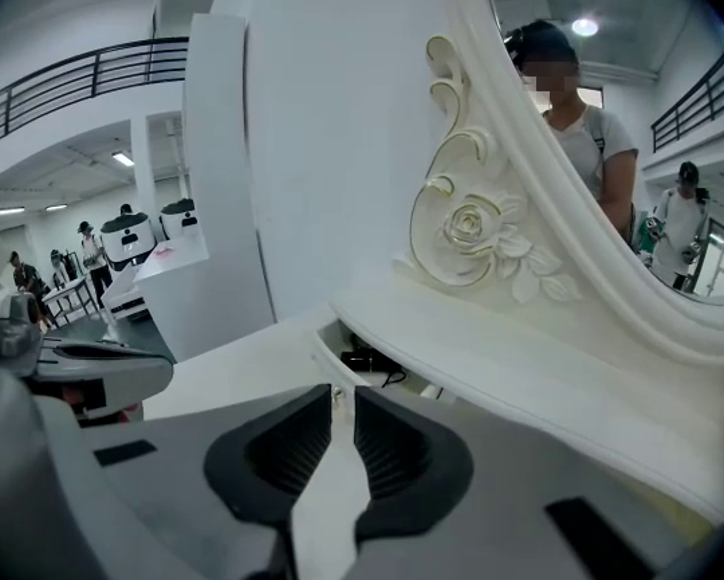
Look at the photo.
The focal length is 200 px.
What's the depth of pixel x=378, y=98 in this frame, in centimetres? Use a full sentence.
The range from the camera to pixel x=378, y=98 is 26.0 centimetres.
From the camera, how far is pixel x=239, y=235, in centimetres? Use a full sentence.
Pixel x=239, y=235 appears at a camera distance of 81.9 centimetres.
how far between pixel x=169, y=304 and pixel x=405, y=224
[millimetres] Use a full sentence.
The distance of pixel x=169, y=304 from pixel x=405, y=224 is about 1021 millimetres.
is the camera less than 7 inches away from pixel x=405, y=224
no
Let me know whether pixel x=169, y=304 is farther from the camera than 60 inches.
no
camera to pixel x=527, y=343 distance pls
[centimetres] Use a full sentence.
Pixel x=527, y=343 lies at roughly 18.1 centimetres from the camera.
